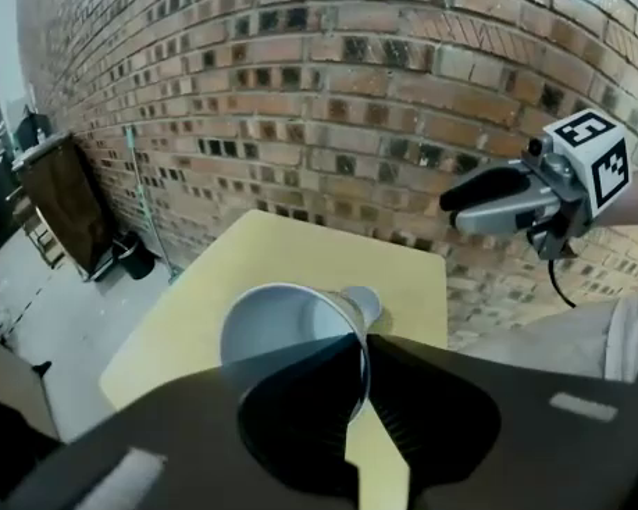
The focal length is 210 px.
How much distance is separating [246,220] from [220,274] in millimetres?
207

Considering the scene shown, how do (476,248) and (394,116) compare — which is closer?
(394,116)

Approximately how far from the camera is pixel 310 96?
0.368m

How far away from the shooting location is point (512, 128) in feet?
0.802

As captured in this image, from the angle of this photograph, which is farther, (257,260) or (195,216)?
(195,216)

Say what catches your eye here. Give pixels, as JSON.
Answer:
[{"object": "pale paper cup", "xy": [285, 334]}]

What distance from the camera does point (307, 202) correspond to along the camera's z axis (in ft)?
1.868

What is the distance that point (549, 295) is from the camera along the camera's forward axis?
0.446 m

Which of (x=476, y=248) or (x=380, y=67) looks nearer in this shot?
(x=380, y=67)

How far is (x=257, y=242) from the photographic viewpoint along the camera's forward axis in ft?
1.859

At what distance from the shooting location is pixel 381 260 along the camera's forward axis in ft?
1.669

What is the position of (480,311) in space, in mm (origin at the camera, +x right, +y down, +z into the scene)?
(574, 225, 621)

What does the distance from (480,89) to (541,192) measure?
0.882 feet

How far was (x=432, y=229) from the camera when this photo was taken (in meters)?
0.475

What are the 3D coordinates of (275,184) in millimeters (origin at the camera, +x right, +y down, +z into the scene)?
(-123, -194, 569)

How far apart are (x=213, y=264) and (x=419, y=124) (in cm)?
55.9

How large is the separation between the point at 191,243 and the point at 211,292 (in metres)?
0.749

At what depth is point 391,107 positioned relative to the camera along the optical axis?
32.3cm
